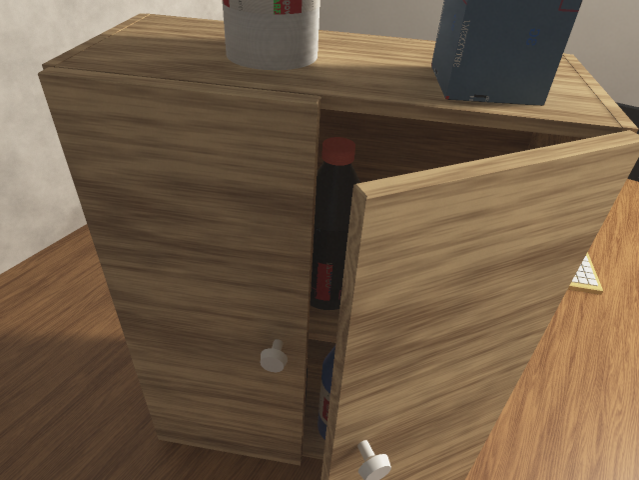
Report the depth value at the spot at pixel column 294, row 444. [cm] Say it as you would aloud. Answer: Sixty centimetres.
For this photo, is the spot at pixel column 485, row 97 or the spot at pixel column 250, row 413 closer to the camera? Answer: The spot at pixel column 485, row 97.
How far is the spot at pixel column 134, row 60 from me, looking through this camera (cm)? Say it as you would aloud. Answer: Thirty-six centimetres.
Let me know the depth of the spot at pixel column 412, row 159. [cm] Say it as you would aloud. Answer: Fifty-two centimetres.
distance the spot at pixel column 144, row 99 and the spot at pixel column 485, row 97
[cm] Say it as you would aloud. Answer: Twenty-four centimetres.
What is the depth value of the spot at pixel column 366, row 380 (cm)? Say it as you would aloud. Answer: Thirty-four centimetres.
